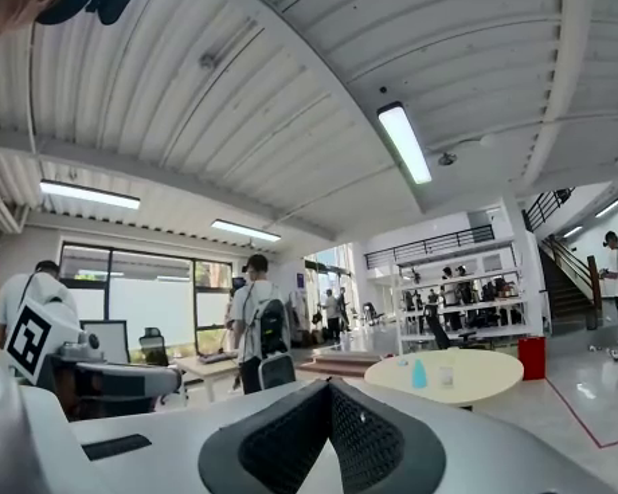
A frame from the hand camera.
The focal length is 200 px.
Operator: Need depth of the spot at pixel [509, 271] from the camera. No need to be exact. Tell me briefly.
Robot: About 7 feet from the camera.
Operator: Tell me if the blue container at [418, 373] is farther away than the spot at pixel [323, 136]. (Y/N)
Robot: N.
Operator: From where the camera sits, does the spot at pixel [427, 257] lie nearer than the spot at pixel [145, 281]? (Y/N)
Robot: Y.
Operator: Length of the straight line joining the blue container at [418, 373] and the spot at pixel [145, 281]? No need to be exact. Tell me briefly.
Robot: Just about 15 feet.
